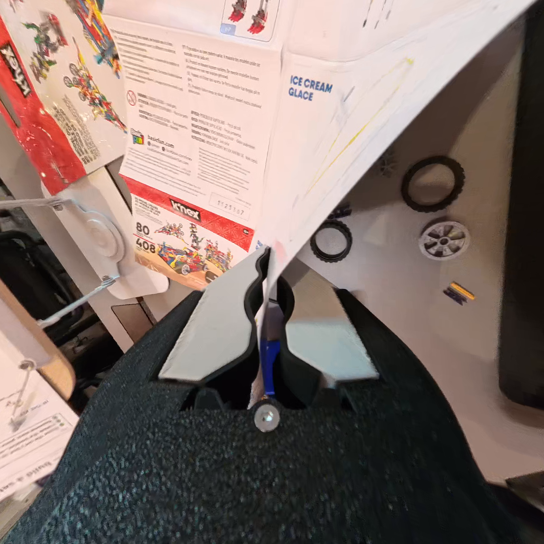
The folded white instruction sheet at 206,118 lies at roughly 0.227 m from the camera.
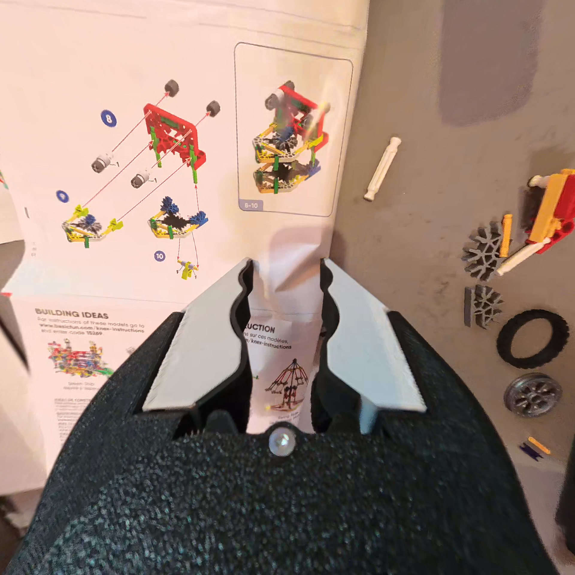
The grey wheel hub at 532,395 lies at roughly 0.185 m from the camera.
